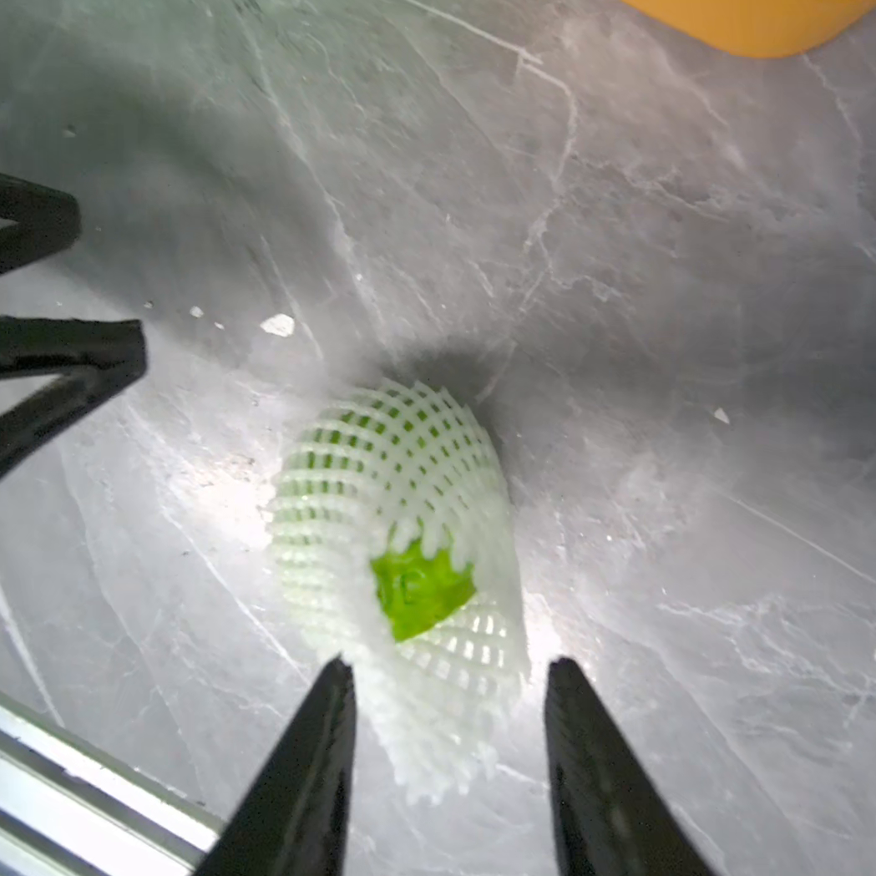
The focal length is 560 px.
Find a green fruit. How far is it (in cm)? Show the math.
Pixel: (422, 587)
Opposite edges: (380, 602), (471, 565)
Size in the image = √((471 - 380)² + (602 - 565)²) = 98 px
True size ≈ 3.0 cm
Depth = focal length × true size / size in the image = 560 × 3.0 / 98 = 17.1 cm
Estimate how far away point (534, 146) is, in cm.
21.6
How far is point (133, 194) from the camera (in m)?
0.235
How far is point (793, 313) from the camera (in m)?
0.208
